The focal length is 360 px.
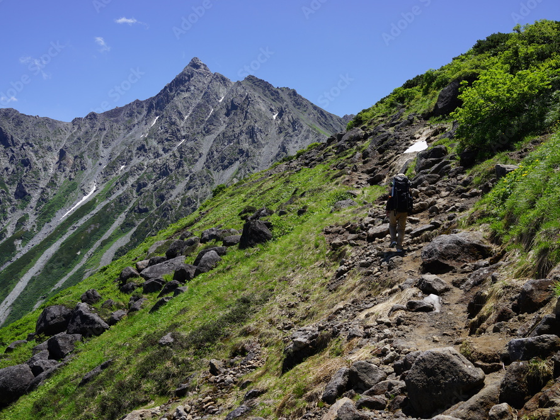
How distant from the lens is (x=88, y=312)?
2095 centimetres

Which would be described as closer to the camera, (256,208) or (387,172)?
(387,172)

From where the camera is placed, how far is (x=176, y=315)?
1599 centimetres

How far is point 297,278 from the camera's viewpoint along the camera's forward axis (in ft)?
45.9

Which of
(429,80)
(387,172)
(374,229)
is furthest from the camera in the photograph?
(429,80)

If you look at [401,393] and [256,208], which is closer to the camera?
[401,393]

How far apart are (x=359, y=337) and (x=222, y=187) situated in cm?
5958

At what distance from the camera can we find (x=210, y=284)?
58.8 ft

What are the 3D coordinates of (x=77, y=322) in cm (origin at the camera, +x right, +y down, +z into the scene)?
(-1189, 659, 2075)

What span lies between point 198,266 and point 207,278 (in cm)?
245

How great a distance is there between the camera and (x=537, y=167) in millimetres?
9061

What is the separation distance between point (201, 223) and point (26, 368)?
70.3 feet

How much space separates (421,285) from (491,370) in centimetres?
322

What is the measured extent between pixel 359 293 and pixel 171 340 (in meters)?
7.34

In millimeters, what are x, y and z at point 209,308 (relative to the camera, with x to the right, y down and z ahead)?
(-2994, 4164, 15056)

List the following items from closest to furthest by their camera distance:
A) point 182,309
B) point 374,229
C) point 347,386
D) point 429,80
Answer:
point 347,386 → point 374,229 → point 182,309 → point 429,80

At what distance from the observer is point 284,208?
82.9 feet

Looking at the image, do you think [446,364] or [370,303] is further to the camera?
[370,303]

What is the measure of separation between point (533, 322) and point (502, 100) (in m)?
12.6

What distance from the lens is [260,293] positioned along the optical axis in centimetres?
1414

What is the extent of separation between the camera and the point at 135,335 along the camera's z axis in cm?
1611

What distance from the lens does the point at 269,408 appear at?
729 centimetres

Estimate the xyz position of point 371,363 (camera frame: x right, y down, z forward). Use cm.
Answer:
(162, 271, 634)
